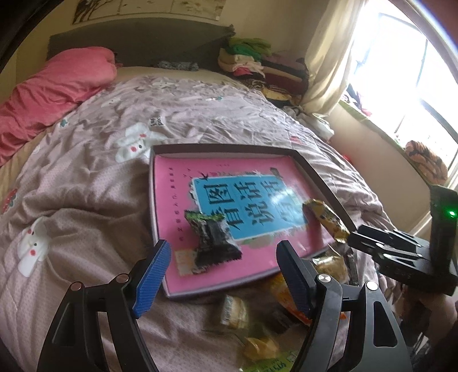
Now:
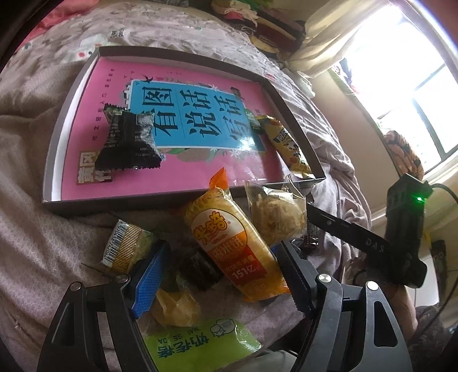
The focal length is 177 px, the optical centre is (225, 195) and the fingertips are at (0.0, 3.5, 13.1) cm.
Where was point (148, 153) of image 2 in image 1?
[233, 251]
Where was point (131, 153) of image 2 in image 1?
[221, 253]
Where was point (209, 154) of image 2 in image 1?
[270, 238]
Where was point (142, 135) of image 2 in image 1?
[227, 239]
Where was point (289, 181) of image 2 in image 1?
[328, 246]
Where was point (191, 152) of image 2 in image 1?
[257, 240]
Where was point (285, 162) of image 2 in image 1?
[329, 232]
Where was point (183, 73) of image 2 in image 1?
[230, 164]
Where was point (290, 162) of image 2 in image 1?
[333, 231]
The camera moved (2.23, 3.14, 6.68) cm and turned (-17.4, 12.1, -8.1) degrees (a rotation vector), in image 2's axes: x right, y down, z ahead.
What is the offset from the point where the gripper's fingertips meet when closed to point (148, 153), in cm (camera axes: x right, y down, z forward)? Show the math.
In image 1: (233, 251)
Lens distortion: too large to triangulate
Estimated depth ≈ 12.1 cm
Right of the camera ≈ -5.7 cm
Down from the camera ≈ -3.1 cm
Offset = (right, down, depth) - fingertips = (-5.7, -3.1, 12.1) - (0.0, 3.5, 13.1) = (-5.7, -6.6, -1.0) cm
Between the fingers? no
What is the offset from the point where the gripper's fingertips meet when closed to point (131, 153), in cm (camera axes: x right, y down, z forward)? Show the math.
In image 1: (221, 253)
Lens distortion: too large to triangulate
Estimated depth ≈ 11.3 cm
Right of the camera ≈ -6.8 cm
Down from the camera ≈ -3.1 cm
Offset = (right, down, depth) - fingertips = (-6.8, -3.1, 11.3) - (0.0, 3.5, 13.1) = (-6.8, -6.6, -1.8) cm
Between the fingers? no
